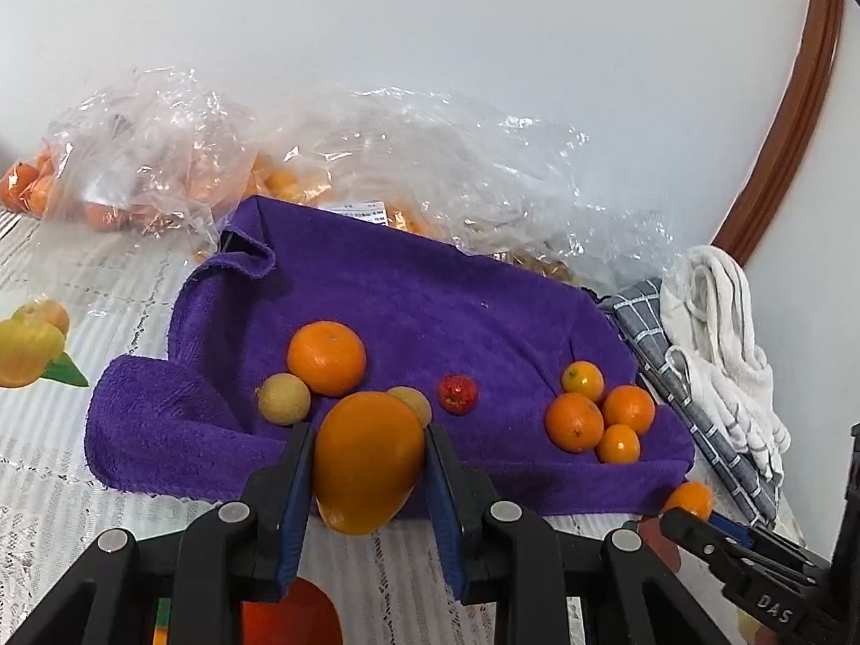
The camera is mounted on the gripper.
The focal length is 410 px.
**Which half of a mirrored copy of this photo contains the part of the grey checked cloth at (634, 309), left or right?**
Left

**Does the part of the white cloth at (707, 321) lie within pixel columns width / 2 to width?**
Yes

